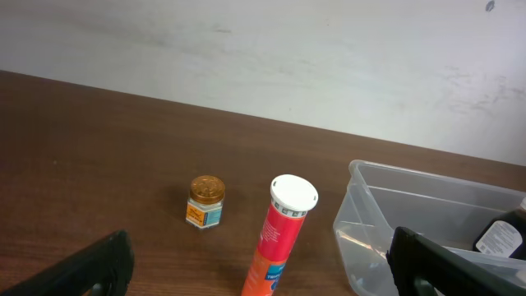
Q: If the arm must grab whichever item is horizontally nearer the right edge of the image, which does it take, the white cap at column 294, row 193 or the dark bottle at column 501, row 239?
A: The dark bottle.
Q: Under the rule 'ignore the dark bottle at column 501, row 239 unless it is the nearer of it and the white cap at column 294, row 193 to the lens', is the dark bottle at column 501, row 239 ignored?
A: Yes.
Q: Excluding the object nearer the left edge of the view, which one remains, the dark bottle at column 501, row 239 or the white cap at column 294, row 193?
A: The dark bottle.
